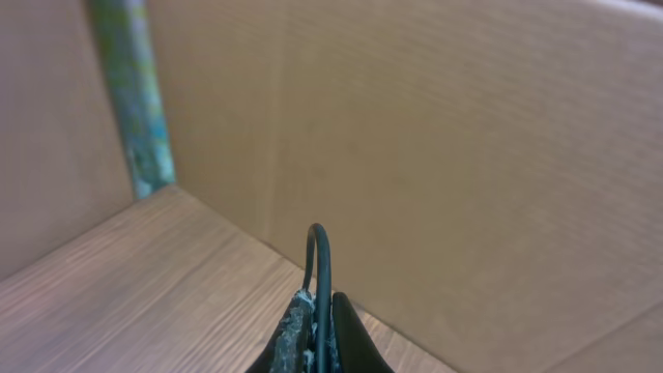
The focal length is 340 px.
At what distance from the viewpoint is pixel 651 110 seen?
0.660 feet

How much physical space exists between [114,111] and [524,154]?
0.49 metres

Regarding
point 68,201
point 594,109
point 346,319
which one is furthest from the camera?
point 68,201

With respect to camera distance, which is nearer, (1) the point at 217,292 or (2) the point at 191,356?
(2) the point at 191,356

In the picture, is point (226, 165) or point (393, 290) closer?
point (393, 290)

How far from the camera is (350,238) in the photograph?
1.369 ft

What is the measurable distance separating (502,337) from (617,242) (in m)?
0.17

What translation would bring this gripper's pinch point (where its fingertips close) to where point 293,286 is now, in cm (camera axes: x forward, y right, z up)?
(39.7, -5.0, -11.4)

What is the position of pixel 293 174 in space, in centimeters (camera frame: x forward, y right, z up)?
(41.2, -4.2, 1.2)

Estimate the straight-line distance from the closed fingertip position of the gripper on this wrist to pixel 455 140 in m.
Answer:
0.22

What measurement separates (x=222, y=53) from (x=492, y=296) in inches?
15.29

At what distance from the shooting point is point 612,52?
0.20m

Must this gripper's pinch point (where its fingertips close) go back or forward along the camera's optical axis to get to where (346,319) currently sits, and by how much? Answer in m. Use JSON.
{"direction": "back", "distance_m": 0.021}

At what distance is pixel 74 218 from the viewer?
1.560 feet

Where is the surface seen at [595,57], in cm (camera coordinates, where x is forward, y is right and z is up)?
(20.1, 16.2, 7.7)

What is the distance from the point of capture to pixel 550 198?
0.854 ft

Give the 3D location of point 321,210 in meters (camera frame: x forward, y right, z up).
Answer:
(0.419, -0.008, -0.032)

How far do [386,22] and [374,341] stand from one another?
1.267ft

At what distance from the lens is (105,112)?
44.4cm

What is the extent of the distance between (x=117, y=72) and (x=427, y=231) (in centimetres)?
43.5

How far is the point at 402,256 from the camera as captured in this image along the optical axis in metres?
0.38

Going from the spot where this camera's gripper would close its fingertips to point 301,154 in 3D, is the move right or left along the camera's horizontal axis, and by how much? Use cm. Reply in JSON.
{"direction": "left", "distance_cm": 3.0}

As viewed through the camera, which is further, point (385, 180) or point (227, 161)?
point (227, 161)

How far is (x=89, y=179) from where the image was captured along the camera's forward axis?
46.9 cm

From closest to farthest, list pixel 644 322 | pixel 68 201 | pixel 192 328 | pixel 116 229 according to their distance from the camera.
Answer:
pixel 644 322 → pixel 192 328 → pixel 68 201 → pixel 116 229

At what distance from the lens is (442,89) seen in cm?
26.0

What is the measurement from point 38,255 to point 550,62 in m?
0.62
